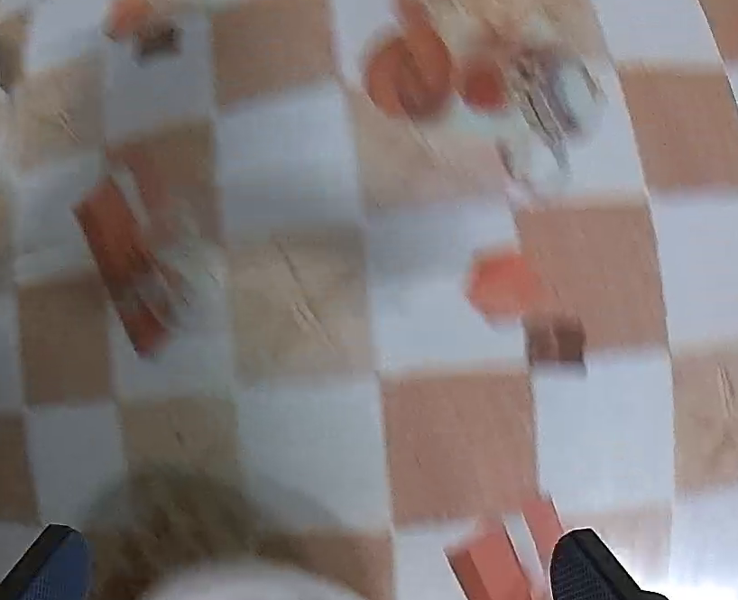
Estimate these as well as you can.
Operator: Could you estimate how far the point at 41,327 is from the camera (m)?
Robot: 0.242m, roughly.
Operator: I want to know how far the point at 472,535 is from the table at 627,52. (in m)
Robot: It comes to 0.215m.
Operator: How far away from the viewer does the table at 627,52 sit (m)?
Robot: About 0.207m from the camera.
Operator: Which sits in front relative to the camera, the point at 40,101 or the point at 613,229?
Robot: Looks like the point at 613,229.
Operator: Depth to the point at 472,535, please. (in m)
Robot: The depth is 0.205m.
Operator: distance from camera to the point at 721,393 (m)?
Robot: 0.191m.
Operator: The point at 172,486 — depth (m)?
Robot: 0.225m from the camera.
